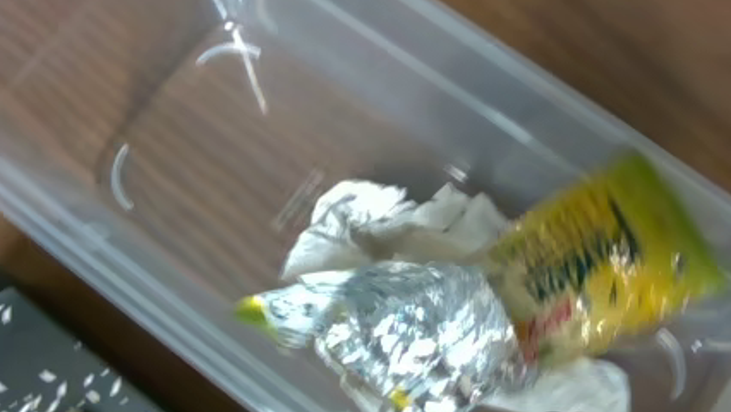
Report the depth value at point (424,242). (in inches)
about 8.6 in
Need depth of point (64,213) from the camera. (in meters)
about 0.179 m
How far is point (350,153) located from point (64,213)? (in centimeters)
about 13.2 cm
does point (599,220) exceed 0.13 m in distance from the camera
yep
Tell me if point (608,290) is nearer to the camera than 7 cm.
nope
